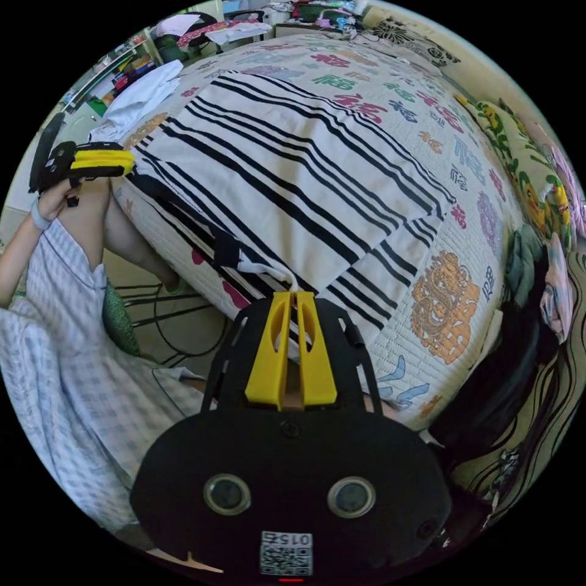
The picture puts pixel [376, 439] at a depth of 3.9cm.
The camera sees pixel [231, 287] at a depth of 20.9cm.
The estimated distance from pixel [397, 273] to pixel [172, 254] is 33.0cm.
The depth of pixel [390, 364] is 19.9cm.
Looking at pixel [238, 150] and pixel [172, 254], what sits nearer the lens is pixel [238, 150].
